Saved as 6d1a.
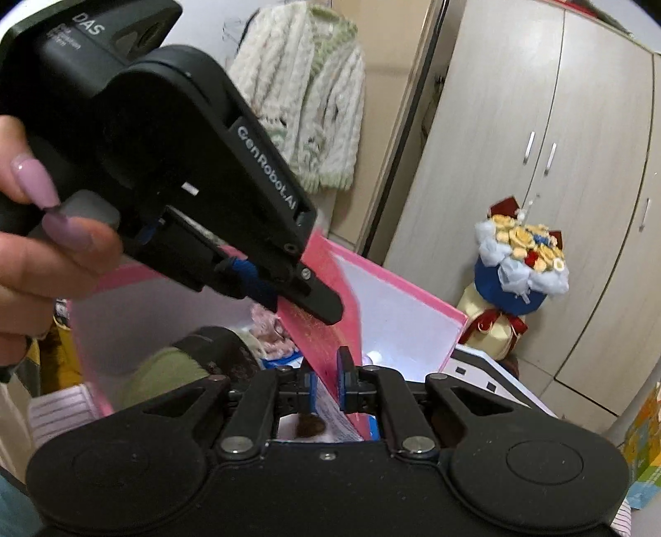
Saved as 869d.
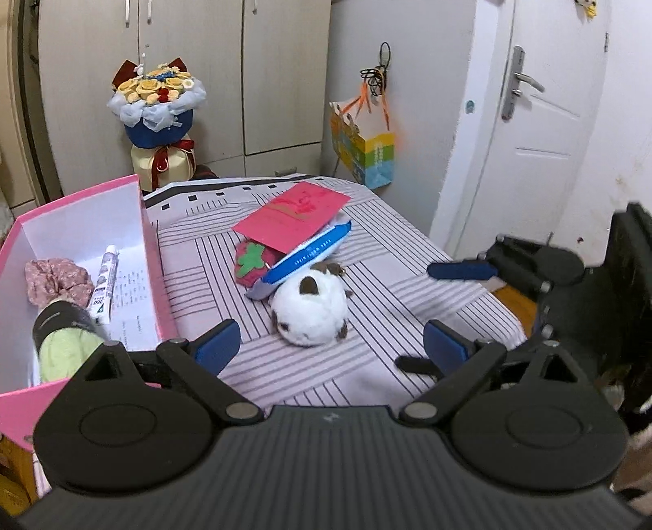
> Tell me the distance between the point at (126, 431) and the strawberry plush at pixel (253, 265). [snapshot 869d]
Best guess: 312 millimeters.
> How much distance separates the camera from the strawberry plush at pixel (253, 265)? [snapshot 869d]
Depth: 351 millimeters.
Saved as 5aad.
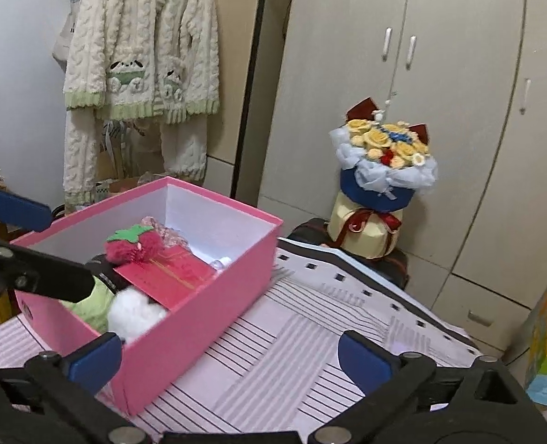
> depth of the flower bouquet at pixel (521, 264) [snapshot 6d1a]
Somewhere near 560 millimeters.
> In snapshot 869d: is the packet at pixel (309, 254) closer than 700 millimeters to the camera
Yes
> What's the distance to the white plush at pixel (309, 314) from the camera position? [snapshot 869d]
The camera is 269 millimeters from the white plush at pixel (309, 314).
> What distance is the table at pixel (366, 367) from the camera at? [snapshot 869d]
It's about 288 millimeters away.
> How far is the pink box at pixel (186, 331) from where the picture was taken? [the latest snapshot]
Estimated at 312 millimeters.
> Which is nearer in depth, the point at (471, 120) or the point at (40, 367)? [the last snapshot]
The point at (40, 367) is closest.
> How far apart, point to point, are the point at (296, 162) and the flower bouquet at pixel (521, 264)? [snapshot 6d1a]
Just about 744 millimeters.
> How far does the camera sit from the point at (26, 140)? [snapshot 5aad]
Its depth is about 1285 millimeters.
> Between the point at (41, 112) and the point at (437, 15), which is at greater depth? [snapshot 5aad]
Probably the point at (41, 112).
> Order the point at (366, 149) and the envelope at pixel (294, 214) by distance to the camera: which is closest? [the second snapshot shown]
The envelope at pixel (294, 214), by the look of it.
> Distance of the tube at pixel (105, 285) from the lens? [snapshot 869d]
Roughly 308 millimeters from the viewpoint.
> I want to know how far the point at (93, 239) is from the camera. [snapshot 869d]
Approximately 339 millimeters.
